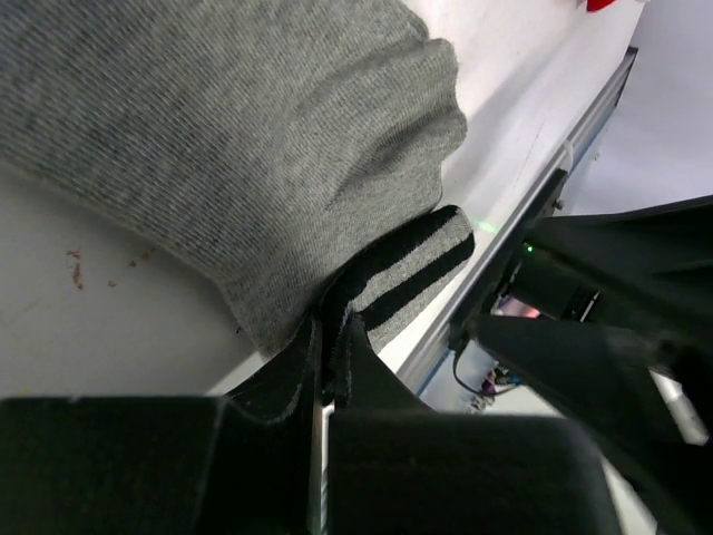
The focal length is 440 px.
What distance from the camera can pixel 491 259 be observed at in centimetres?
36.1

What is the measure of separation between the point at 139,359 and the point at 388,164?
85 millimetres

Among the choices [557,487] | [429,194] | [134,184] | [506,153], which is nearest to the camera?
[557,487]

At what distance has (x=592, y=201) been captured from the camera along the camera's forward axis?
26.54 inches

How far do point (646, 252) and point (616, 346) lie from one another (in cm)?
6.4

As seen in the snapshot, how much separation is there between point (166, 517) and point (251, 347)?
4.32 inches

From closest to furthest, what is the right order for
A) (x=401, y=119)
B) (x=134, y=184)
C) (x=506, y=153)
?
(x=134, y=184)
(x=401, y=119)
(x=506, y=153)

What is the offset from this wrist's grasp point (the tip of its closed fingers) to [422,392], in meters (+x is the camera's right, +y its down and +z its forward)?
(0.062, 0.084, 0.211)

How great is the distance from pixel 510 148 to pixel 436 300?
0.106 meters

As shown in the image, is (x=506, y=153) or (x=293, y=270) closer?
(x=293, y=270)

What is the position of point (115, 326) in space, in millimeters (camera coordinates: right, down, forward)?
(-51, 12, 92)

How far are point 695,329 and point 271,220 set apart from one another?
11.7cm

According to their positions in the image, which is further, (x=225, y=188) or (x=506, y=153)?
(x=506, y=153)

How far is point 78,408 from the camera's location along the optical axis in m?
0.034

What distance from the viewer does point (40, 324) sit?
0.078m

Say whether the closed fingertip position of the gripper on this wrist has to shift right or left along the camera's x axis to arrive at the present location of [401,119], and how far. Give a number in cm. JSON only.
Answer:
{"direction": "right", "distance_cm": 1.9}

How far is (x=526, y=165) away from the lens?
0.320 m

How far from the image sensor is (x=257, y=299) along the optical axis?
0.380 ft

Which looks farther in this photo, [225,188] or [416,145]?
[416,145]

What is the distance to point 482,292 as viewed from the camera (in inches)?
13.80

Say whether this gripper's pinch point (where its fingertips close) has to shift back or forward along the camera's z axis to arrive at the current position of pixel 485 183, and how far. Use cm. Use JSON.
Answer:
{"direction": "forward", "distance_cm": 10.8}

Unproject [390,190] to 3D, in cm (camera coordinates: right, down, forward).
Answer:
(1.1, -2.5, 13.6)

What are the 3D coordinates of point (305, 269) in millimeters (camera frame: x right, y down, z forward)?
(-14, 0, 124)

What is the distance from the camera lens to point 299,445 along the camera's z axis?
0.060 m

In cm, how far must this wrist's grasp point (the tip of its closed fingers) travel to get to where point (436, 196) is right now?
5.8

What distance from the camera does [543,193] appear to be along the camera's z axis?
395 mm

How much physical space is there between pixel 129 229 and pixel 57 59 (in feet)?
0.094
